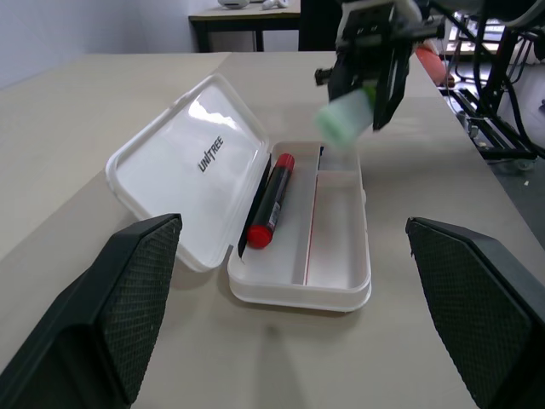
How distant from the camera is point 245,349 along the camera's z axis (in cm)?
18.3

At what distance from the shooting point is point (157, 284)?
82mm

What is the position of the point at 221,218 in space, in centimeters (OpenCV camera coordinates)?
(-3.6, 0.9, 23.9)

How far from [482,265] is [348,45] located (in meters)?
0.25

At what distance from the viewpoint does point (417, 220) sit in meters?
0.10

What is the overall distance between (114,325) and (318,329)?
0.15 m

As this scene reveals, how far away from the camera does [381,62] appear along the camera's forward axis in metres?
0.25

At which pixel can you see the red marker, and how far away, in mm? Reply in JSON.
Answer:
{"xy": [268, 200], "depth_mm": 264}

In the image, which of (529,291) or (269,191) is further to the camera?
(269,191)

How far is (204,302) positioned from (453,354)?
15.9 centimetres

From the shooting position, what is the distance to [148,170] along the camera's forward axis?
19.8 centimetres

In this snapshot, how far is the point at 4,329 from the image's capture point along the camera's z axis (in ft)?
0.67

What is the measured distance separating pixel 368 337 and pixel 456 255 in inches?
4.89

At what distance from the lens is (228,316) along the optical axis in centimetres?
20.0

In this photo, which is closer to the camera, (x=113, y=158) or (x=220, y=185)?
(x=113, y=158)

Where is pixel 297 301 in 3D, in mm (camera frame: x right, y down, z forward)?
(15, 56, 197)

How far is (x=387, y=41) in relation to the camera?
0.25m
